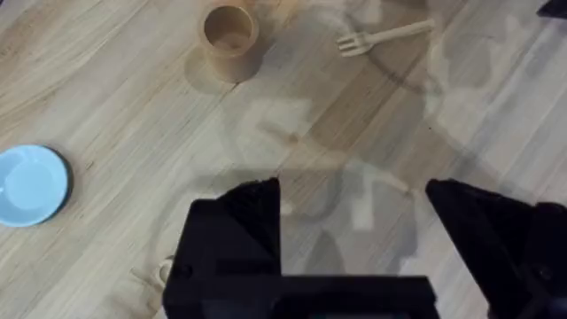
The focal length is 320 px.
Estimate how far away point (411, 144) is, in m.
0.342
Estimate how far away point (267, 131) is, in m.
0.338
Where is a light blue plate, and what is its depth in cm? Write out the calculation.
Location: (34, 176)
Edge pixels: (34, 145), (34, 224)
Span in pixels = 224 - 145 = 79 px
Actual span ≈ 7.6 cm
Distance from the camera = focal length · actual span / span in pixels = 320 · 7.6 / 79 = 30.8 cm
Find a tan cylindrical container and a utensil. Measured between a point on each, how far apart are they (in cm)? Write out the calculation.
Tan cylindrical container: pixel (229, 32), depth ≈ 32.8 cm
Utensil: pixel (357, 42), depth ≈ 35.5 cm
Difference across the image ≈ 13.7 cm
Depth difference = 35.5 - 32.8 = 2.7 cm
Straight-line distance = √(difference across the image² + depth difference²) = √(13.7² + 2.7²) = 14.0 cm
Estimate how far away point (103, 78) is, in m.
0.341
